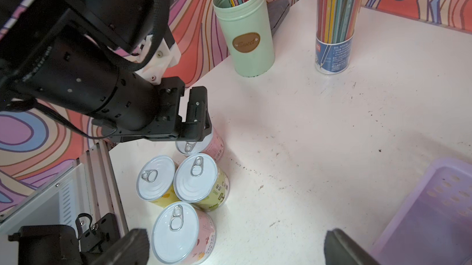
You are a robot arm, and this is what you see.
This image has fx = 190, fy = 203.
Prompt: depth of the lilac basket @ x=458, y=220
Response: 0.23 m.

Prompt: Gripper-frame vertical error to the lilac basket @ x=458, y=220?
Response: Down: 0.11 m.

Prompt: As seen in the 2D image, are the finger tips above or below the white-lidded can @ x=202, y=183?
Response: Below.

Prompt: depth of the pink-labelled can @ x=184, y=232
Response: 0.26 m.

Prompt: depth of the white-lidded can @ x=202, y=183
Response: 0.30 m.

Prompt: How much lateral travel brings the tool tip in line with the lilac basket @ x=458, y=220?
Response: Right: 0.27 m.

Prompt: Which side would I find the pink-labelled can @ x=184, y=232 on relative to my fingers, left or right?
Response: Left.

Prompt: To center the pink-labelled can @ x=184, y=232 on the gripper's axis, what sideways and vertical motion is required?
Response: Left: 0.08 m and down: 0.15 m.

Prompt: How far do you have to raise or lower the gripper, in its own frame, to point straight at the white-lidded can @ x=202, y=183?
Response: Down: 0.11 m.

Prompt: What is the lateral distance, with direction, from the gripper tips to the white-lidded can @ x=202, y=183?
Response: Left: 0.06 m.

